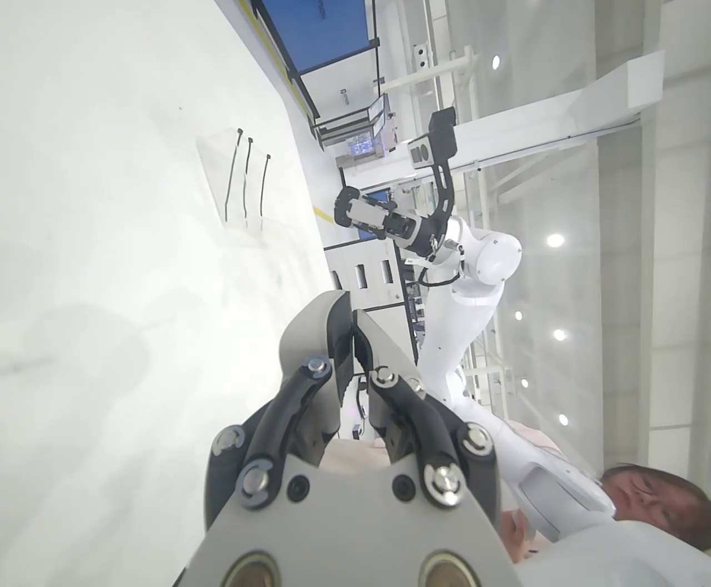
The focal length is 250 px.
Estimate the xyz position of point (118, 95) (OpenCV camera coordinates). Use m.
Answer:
(-0.170, -0.150, 0.187)

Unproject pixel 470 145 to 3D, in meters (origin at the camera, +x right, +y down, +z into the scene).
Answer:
(1.326, -1.558, 2.604)

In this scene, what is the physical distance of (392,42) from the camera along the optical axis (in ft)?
10.625

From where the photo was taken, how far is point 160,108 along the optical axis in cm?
22.5

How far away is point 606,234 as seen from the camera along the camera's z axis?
99.19 inches

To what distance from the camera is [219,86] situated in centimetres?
33.2

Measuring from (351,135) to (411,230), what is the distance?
11.969 feet

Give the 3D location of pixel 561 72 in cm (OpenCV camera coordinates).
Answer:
(217.8, -221.2, 247.6)

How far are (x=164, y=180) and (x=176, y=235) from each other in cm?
4.8

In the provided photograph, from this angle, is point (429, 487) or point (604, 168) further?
point (604, 168)

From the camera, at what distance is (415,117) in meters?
3.594

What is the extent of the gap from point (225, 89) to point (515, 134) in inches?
123.14

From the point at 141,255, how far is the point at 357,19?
3.067m

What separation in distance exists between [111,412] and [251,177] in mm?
348

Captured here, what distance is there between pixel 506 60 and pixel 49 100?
175.23 inches

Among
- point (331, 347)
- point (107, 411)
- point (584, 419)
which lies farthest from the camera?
point (584, 419)

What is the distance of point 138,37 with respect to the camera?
0.694ft

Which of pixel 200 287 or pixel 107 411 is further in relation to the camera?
pixel 200 287

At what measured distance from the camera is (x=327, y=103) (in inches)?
127.28

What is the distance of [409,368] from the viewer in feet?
0.305

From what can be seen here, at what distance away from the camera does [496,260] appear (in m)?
0.351

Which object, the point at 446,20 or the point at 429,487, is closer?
the point at 429,487

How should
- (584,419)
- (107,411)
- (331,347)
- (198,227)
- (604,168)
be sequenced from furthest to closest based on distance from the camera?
(584,419)
(604,168)
(198,227)
(107,411)
(331,347)
